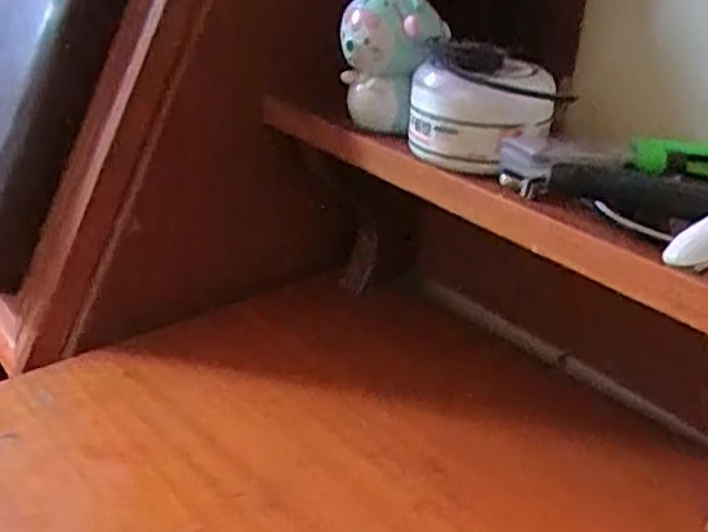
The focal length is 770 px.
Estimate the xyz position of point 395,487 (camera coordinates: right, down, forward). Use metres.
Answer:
(0.026, 0.138, 0.477)

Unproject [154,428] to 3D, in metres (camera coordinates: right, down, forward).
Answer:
(-0.133, 0.108, 0.512)

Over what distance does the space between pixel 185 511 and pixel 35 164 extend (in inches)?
14.29

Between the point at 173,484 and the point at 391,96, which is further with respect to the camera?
the point at 391,96

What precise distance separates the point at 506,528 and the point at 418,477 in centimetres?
6.2

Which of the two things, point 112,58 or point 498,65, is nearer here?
point 112,58

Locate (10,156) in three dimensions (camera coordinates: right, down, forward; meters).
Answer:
(-0.294, -0.093, 0.660)

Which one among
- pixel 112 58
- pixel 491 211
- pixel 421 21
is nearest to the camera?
pixel 112 58

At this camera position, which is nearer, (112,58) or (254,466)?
(112,58)

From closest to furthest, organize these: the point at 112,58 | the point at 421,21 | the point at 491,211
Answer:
the point at 112,58 → the point at 491,211 → the point at 421,21

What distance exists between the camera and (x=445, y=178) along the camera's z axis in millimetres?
484

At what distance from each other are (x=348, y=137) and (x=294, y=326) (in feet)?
0.896

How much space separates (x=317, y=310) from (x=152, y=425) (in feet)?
0.964

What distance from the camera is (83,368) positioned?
1.866 feet

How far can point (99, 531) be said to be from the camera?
43.3cm

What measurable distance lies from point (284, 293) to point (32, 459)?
0.968ft

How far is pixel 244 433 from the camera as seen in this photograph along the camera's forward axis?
512mm

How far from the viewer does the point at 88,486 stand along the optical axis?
0.468 metres

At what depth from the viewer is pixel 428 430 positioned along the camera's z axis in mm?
531

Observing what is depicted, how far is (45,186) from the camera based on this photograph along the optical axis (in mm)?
693

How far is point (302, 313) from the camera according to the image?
77.1cm

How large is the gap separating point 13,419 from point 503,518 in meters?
0.328

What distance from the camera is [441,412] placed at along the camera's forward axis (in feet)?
1.814
